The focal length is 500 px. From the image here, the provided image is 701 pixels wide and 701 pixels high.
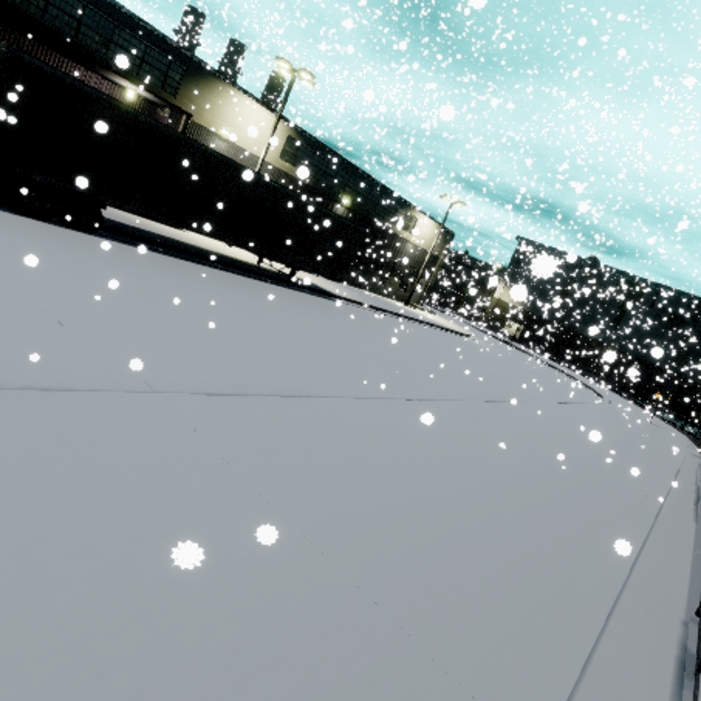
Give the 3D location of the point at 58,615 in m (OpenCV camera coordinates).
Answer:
(-1.61, 1.46, 2.87)

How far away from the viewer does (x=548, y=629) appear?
4593mm

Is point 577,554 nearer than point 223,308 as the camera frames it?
Yes

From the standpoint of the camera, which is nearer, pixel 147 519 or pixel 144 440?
pixel 147 519

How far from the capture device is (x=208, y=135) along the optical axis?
2625 cm

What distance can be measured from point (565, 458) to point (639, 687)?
7143 mm

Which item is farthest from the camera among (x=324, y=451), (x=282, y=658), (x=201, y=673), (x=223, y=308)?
(x=223, y=308)

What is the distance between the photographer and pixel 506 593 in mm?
4881

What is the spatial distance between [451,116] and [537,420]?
11771 millimetres

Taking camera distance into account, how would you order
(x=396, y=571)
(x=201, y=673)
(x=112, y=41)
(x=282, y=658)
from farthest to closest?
(x=112, y=41), (x=396, y=571), (x=282, y=658), (x=201, y=673)

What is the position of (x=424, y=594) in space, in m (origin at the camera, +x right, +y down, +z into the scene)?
(0.66, 2.13, 4.32)

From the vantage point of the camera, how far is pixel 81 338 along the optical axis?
7.43m

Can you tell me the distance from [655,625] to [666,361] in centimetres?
7299

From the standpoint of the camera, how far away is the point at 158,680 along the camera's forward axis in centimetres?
271

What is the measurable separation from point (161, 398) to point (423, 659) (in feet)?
13.1

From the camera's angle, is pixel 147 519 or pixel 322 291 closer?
pixel 147 519

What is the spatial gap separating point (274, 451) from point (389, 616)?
96.6 inches

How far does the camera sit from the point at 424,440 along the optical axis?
8.55 meters

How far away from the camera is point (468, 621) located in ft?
13.8

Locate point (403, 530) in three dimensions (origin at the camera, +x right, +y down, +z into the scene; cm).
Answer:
(57, 190, 526)

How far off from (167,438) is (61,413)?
0.97 meters

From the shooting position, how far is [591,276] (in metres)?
73.9

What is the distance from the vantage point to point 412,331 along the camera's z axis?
87.1 feet
